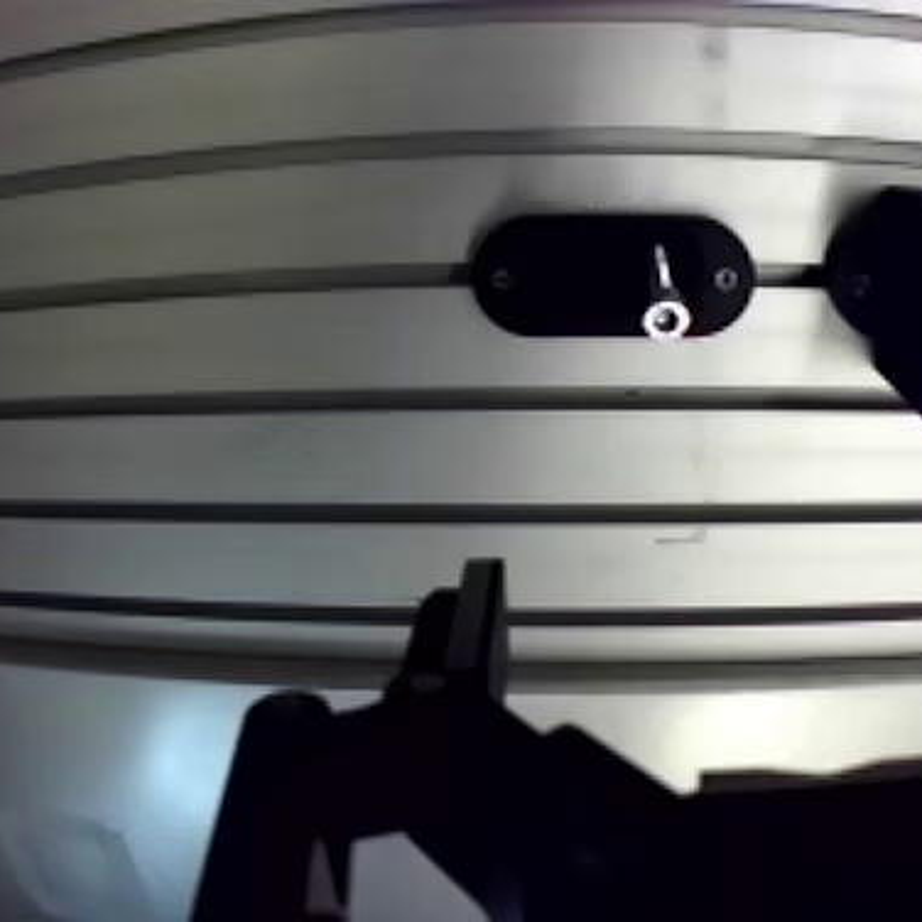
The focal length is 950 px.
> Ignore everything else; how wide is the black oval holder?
4.6cm
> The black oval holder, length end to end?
10.7cm
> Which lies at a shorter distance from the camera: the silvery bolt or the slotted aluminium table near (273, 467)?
the silvery bolt
